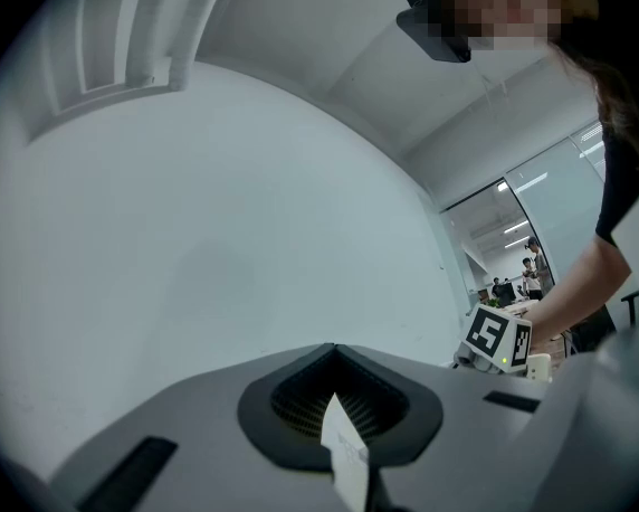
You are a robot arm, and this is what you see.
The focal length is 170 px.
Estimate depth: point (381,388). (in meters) approx. 0.058 meters
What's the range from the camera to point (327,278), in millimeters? approx. 505 millimeters
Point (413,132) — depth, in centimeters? approx. 207.0 centimeters
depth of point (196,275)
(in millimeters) approx. 324 millimeters
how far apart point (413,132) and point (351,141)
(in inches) approx. 76.1 inches
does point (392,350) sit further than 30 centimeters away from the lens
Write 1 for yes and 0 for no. 1
